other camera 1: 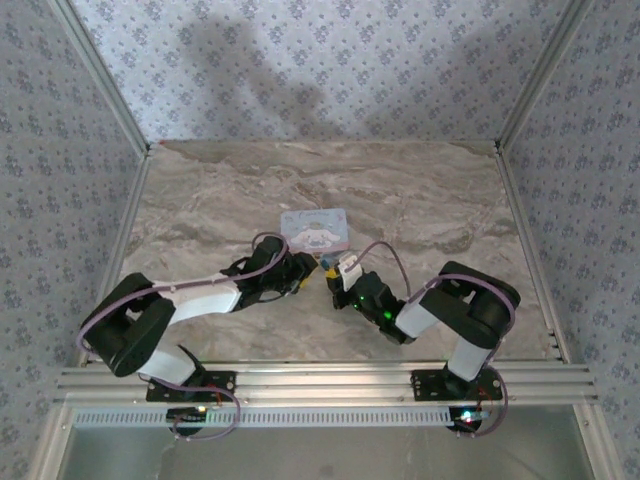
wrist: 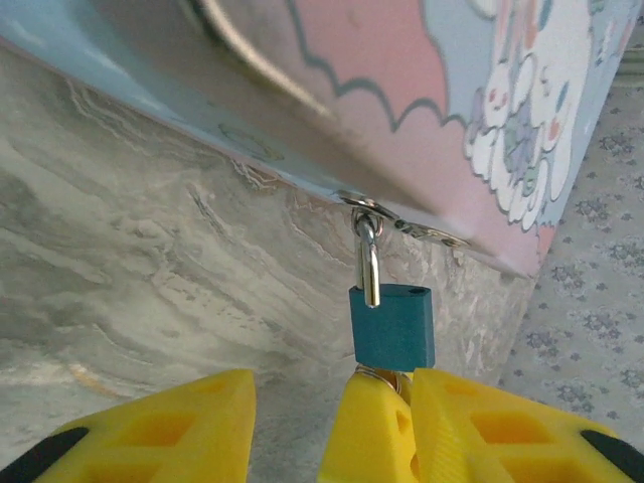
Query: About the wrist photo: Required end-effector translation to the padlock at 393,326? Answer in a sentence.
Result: Go 1.8 cm to the right, 0.3 cm up and 1.9 cm forward.
